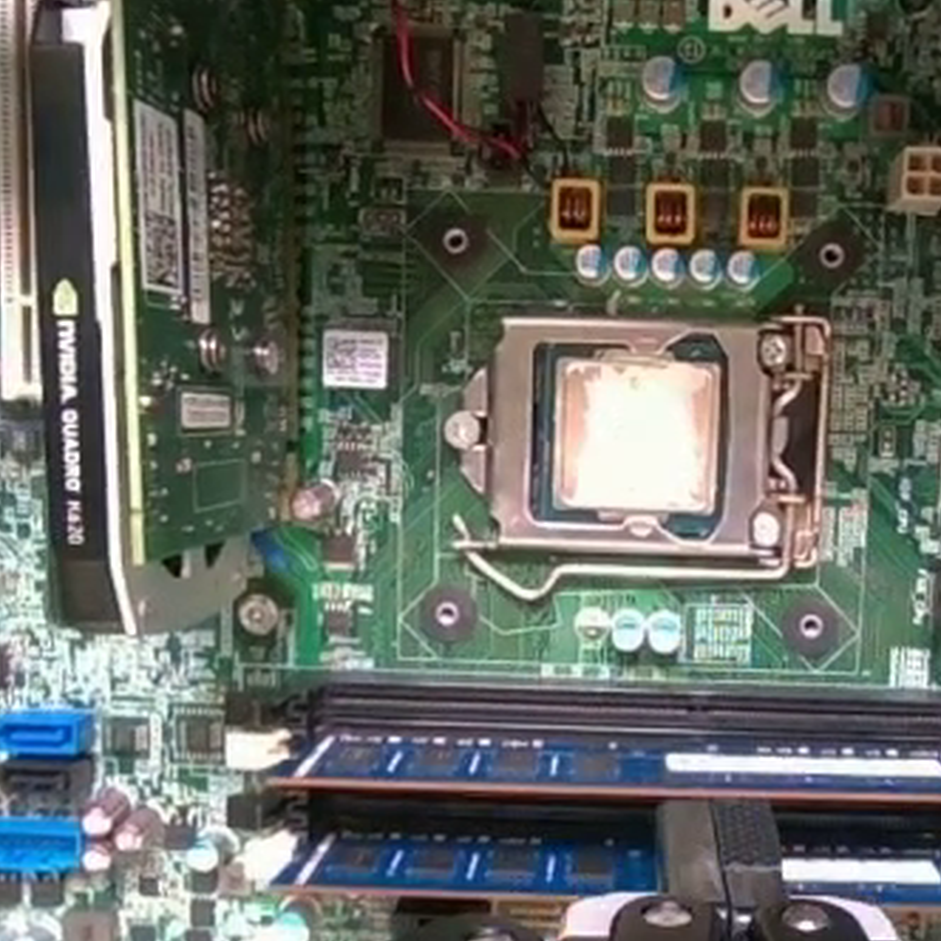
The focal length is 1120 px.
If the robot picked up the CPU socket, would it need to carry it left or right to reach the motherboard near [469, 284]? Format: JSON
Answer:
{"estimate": "left"}
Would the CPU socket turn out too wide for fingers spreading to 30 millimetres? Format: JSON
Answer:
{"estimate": true}
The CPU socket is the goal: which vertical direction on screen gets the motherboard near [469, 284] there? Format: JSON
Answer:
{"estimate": "down"}
